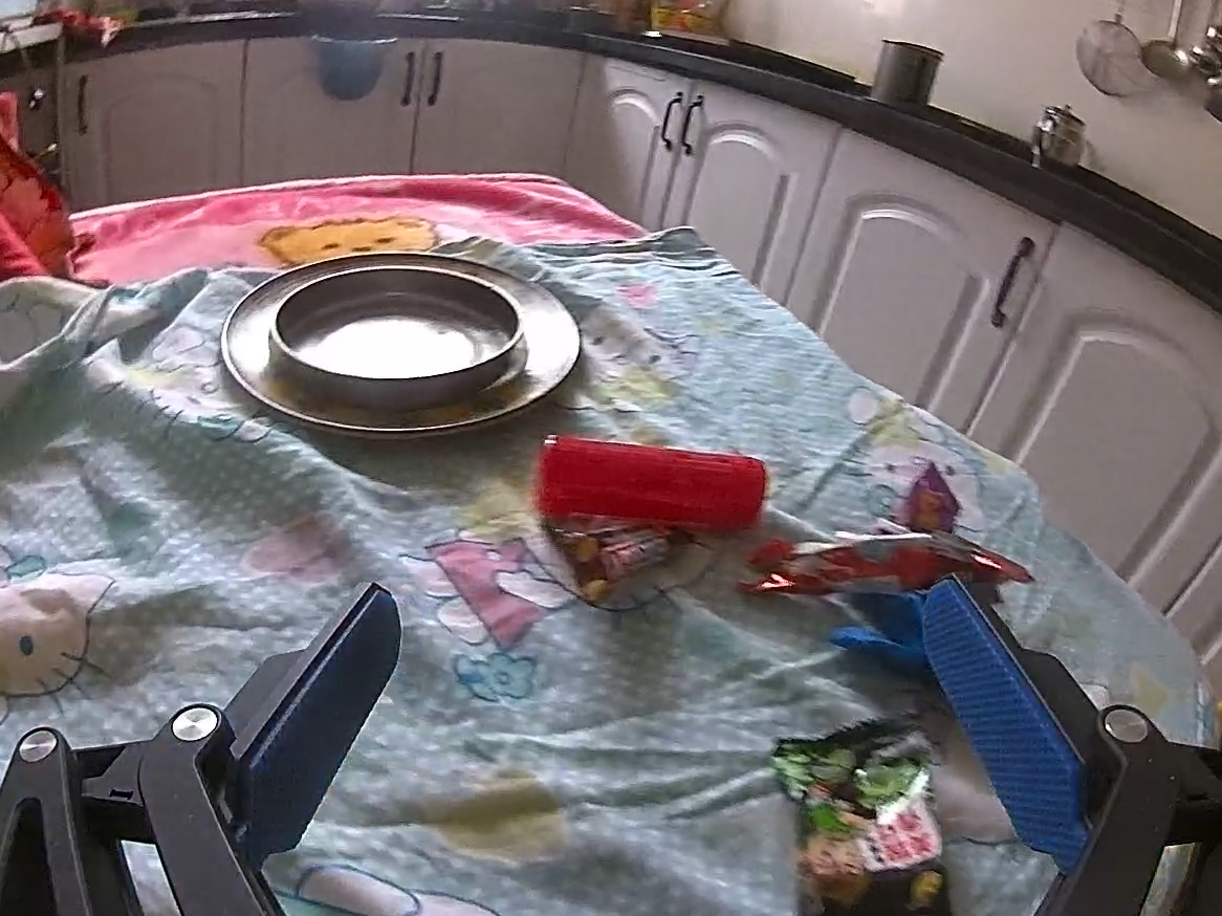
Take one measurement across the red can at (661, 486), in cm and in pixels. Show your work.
True size: about 9.2 cm
Endpoints: (536, 475), (765, 496)
Size in pixels = sqrt((765 - 536)^2 + (496 - 475)^2) = 230 px
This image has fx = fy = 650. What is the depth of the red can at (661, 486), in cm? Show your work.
Distance = focal length * true size / size in pixels = 650 * 9.2 / 230 = 26.0 cm
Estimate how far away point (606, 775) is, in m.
0.167
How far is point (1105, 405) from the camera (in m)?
0.663
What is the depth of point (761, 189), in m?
1.090
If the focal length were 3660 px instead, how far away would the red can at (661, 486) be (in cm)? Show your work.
Distance = focal length * true size / size in pixels = 3660 * 9.2 / 230 = 146.4 cm
